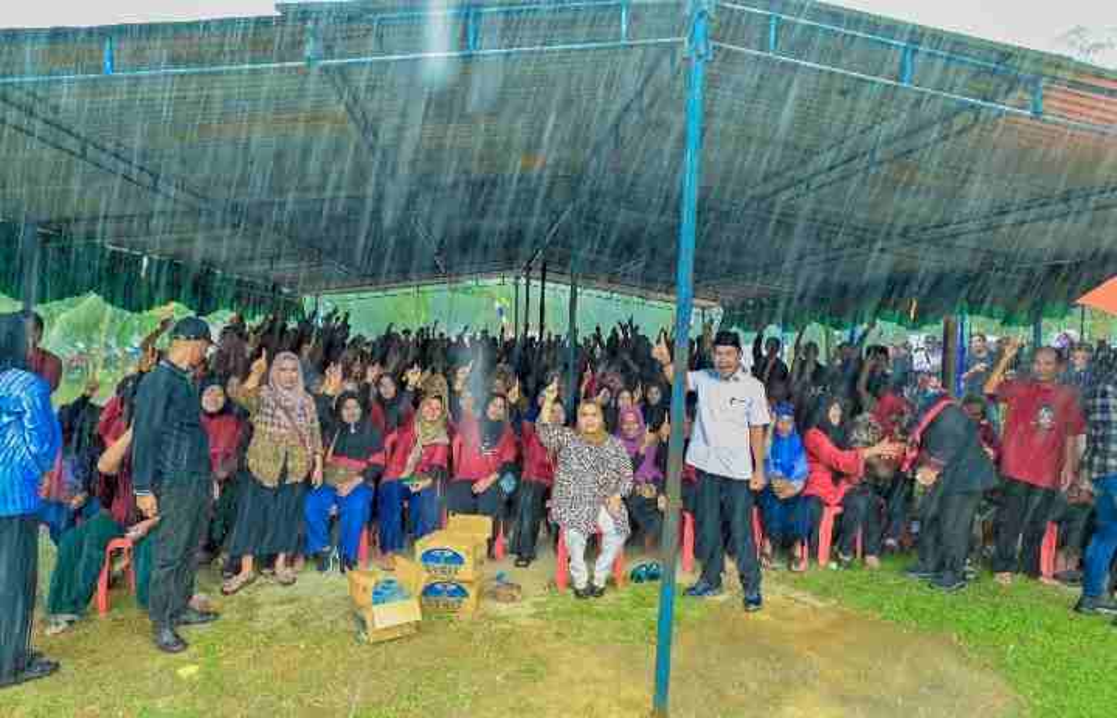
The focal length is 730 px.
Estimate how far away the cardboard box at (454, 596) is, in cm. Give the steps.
Opposite edges: (421, 595), (479, 600)
Physical size ≈ 35.4 cm
Size in pixels = √((479 − 421)² + (600 − 595)²) = 58 px
Depth = focal length × physical size / size in pixels = 730 × 35.4 / 58 = 445.6 cm
